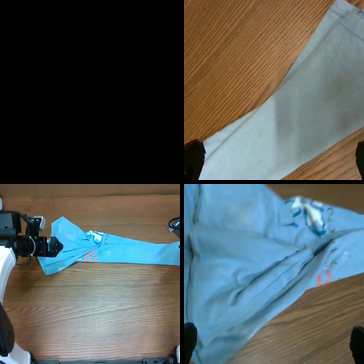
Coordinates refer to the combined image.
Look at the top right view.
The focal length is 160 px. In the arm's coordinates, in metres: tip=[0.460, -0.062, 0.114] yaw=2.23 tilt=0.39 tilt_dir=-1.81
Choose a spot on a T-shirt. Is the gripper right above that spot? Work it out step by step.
T-shirt: at (336, 95)
Where the gripper would land: (303, 105)
Error right in the image ≈ 0.040 m
Error up in the image ≈ 0.014 m
Image right, in the arm's axes = (cos(yaw), sin(yaw)) = (cos(2.23), sin(2.23)) = (-0.612, 0.790)
Image up, in the arm's axes = (-sin(yaw), cos(yaw)) = (-0.790, -0.612)
Move = error right · image right + error up · image up = 0.040 · (-0.612, 0.790) + 0.014 · (-0.790, -0.612) = (-0.036, 0.023) m
Target = tip + move = (0.460, -0.062) + (-0.036, 0.023) = (0.424, -0.039) m
Distance to move = √((-0.036)² + 0.023²) = 0.043 m
Lined up (within 0.02 m)? 0.043 ≥ 0.02, so no
